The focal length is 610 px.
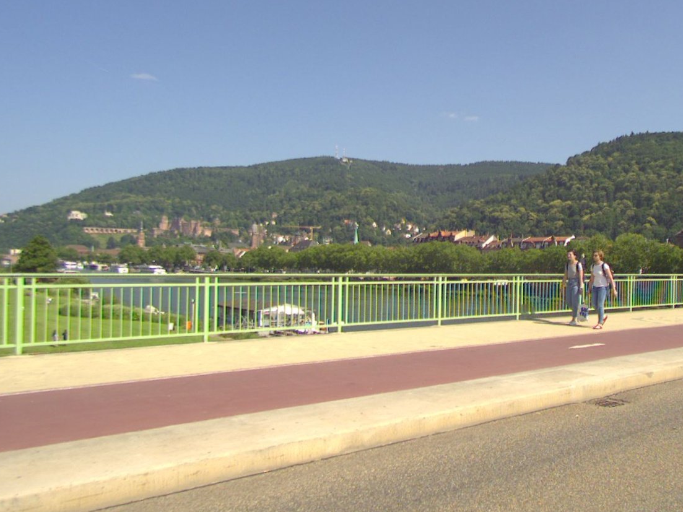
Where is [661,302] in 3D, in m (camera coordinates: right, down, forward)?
(9.57, 1.34, 17.31)

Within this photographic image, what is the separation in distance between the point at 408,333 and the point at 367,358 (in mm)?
2764

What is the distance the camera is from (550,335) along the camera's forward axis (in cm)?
1085

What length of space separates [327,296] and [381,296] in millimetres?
1109

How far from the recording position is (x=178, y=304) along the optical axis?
32.0 ft

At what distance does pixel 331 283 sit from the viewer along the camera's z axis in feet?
36.4

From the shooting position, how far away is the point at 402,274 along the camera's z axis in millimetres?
12054

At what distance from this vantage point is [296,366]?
7882 mm

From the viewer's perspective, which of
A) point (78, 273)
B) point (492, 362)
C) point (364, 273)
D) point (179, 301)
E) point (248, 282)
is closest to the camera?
point (492, 362)

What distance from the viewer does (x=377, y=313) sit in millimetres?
11736

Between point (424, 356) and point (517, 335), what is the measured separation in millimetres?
3171

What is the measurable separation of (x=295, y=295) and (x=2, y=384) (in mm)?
4784

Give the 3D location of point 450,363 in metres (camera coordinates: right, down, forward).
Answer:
(1.44, 1.38, 8.02)

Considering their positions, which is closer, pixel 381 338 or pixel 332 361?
pixel 332 361

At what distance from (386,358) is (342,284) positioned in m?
3.16

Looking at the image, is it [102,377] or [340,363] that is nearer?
[102,377]

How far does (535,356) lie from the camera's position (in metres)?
8.62

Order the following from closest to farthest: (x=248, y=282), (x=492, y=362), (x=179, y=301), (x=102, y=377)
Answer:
(x=102, y=377)
(x=492, y=362)
(x=179, y=301)
(x=248, y=282)

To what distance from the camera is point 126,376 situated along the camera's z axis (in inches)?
286

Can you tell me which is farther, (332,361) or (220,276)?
(220,276)

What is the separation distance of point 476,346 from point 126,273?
5306mm

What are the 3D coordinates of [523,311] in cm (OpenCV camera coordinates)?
(428, 124, 1400)

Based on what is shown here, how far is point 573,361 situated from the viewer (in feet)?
26.8
